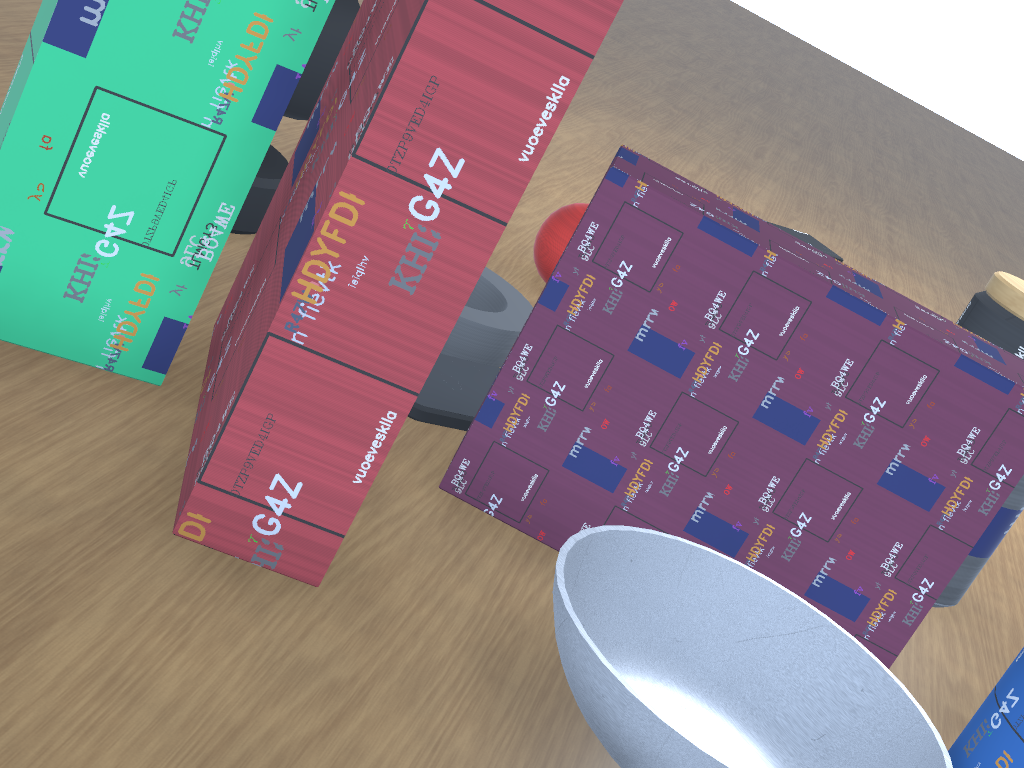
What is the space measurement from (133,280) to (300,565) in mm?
142

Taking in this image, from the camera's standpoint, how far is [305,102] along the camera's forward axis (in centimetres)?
83.0

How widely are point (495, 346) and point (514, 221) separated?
1.083ft

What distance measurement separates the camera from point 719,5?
15.020 ft

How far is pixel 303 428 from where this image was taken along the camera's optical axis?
0.523m

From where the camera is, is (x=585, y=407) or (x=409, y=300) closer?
(x=409, y=300)

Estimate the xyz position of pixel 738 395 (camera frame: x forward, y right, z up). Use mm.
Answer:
(641, 95, -5)

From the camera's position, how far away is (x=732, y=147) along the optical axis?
2.051 m

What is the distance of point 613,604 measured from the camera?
599 millimetres

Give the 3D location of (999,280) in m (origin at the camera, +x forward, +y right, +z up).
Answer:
(0.987, 0.316, 0.067)

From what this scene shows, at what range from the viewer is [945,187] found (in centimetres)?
297.1

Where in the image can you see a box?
(747, 408)

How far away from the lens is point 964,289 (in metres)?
1.925

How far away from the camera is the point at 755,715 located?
1.989 ft

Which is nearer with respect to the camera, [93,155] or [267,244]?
[93,155]

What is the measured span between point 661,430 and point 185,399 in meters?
0.201

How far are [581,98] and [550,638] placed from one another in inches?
50.59
